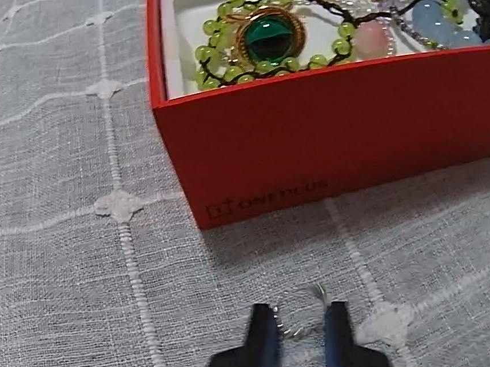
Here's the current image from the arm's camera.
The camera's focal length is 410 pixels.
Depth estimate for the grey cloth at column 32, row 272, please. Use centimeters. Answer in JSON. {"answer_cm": 11.9}
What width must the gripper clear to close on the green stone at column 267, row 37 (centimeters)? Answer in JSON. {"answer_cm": 1.5}
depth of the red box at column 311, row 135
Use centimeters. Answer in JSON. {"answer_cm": 11.3}
